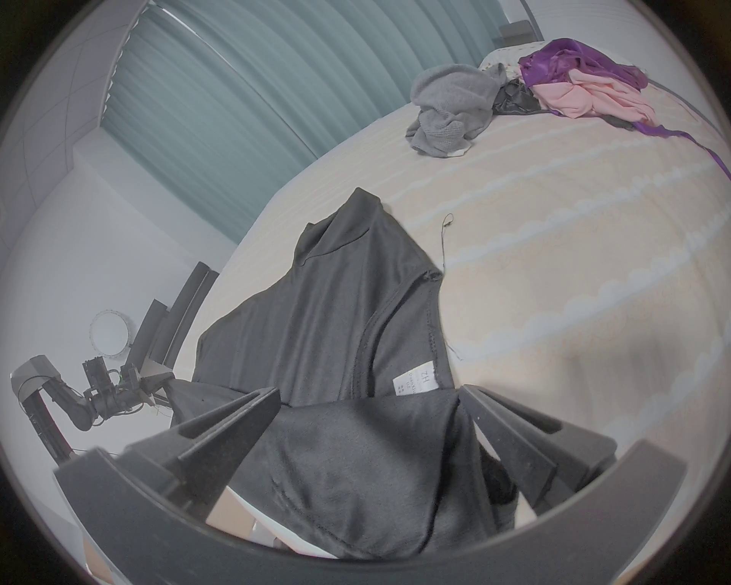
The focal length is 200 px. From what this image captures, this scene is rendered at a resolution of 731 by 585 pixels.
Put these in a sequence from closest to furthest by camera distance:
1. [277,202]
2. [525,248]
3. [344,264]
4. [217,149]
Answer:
[525,248], [344,264], [277,202], [217,149]

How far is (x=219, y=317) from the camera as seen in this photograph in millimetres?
485

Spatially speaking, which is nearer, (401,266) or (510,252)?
(510,252)

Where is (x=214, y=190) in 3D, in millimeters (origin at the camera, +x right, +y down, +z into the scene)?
(-1561, -1060, 1595)

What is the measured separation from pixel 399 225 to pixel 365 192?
8.7cm

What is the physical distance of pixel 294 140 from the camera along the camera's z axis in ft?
4.074

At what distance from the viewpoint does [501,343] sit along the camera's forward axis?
10.7 centimetres

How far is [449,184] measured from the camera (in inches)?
8.52

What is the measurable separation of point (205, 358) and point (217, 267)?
2204mm

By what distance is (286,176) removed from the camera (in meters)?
1.507

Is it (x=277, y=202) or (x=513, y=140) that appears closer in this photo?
(x=513, y=140)

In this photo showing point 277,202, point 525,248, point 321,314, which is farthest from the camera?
point 277,202

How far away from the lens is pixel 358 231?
255 mm

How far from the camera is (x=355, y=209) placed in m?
0.259

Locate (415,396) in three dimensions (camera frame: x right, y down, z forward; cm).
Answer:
(3.1, 6.3, 11.0)

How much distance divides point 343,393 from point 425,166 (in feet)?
1.072

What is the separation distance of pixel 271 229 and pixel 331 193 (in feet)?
1.017

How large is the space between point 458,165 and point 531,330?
23.9cm

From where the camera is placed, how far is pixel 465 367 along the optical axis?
113 millimetres

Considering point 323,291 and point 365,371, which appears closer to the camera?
point 365,371

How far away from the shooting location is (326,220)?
1.047 ft

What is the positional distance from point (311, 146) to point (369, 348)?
5.525 ft

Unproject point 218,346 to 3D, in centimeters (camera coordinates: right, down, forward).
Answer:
(-32.4, 11.9, 36.7)
